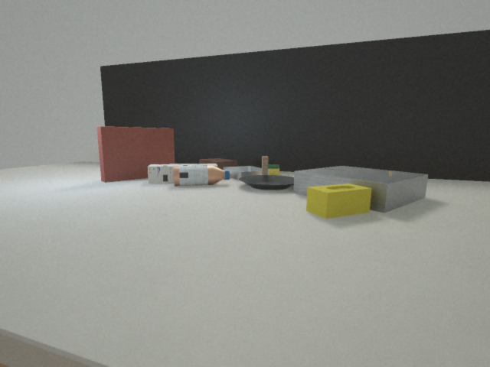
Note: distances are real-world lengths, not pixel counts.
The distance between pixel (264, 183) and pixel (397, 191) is 354mm.
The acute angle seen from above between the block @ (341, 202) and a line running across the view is 25°.
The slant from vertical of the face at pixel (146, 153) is 0°.
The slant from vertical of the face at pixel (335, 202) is 0°.
